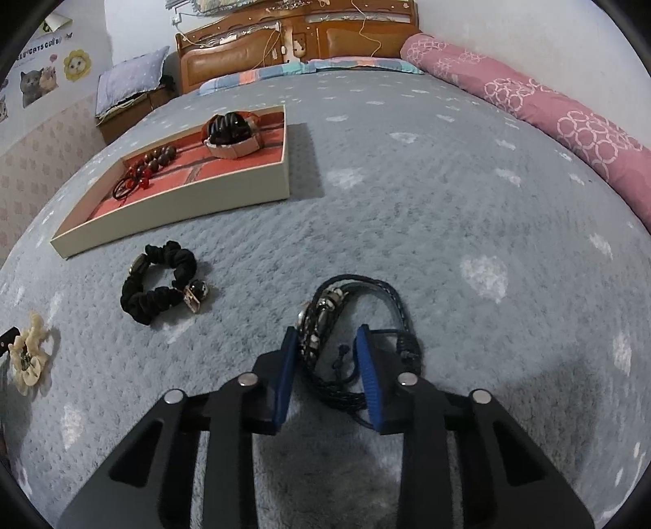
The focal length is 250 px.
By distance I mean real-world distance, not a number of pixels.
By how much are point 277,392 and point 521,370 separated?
11.9 centimetres

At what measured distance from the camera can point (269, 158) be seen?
0.262 metres

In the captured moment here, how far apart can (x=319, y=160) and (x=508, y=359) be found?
24.5 cm

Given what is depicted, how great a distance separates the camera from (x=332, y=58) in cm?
114.2

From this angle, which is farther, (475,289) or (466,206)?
(466,206)

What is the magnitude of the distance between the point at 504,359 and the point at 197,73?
2078 millimetres

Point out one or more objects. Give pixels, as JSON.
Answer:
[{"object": "cream scrunchie", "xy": [29, 358]}, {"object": "pink bolster", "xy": [549, 118]}, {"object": "wooden headboard", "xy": [293, 41]}, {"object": "black braided leather bracelet", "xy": [358, 313]}, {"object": "black scrunchie", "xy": [163, 285]}]

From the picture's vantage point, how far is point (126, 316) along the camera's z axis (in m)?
0.136

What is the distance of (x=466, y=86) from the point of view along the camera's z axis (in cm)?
67.6

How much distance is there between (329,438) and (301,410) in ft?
0.061

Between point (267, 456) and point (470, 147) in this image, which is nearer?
point (267, 456)

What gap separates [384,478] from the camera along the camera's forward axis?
0.073 metres

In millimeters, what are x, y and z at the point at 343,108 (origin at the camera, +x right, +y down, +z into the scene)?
(33, -302, 410)

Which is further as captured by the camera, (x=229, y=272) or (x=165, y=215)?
(x=165, y=215)

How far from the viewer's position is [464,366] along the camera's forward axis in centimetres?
10.2

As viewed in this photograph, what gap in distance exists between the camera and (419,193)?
0.196 metres

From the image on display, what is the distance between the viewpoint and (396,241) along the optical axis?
16.2 centimetres

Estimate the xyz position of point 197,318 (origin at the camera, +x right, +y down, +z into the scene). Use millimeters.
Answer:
(-78, 31, 135)
